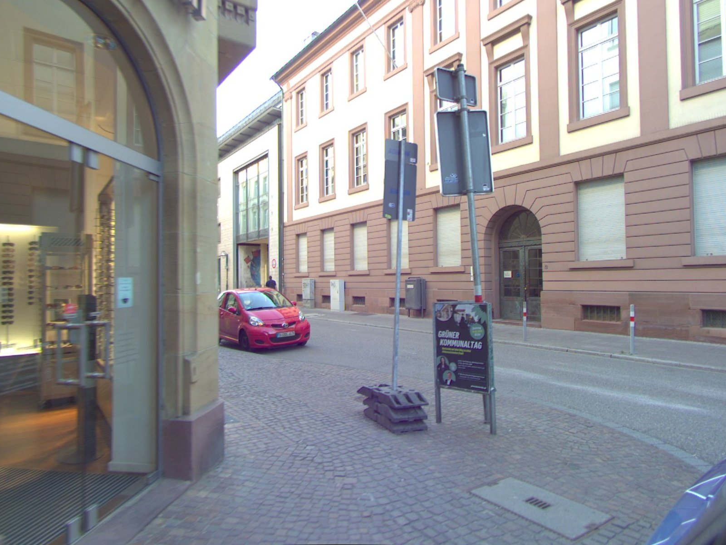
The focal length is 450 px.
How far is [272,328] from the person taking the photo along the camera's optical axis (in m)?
10.1

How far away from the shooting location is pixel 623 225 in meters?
12.2

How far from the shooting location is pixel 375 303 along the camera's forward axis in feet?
65.7

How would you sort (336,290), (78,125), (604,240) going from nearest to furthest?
(78,125) < (604,240) < (336,290)

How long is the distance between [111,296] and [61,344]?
11.1ft

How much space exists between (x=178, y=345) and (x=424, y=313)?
9.64 meters

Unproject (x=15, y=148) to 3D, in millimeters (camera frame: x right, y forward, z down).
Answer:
(-4895, 6065, -1674)

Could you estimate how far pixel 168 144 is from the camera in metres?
3.30

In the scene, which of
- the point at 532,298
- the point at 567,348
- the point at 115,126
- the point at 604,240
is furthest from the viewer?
the point at 532,298

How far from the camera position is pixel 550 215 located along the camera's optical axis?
1356 cm

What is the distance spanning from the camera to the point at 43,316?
16.6ft

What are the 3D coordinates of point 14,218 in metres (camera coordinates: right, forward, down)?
(-4.88, 6.04, -0.72)

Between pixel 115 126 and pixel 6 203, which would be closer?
pixel 115 126

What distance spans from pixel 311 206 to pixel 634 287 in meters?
16.5

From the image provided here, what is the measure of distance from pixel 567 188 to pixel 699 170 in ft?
9.88

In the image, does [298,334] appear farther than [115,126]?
Yes

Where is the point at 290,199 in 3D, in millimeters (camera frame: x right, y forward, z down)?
(-4295, 26277, -4156)

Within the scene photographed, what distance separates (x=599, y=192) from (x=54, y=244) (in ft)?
41.7

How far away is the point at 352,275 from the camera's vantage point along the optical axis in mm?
21424

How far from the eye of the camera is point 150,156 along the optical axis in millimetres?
3372

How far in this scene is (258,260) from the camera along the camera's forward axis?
114ft

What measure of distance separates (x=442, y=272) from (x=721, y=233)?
8.19 m

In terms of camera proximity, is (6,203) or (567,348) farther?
(567,348)
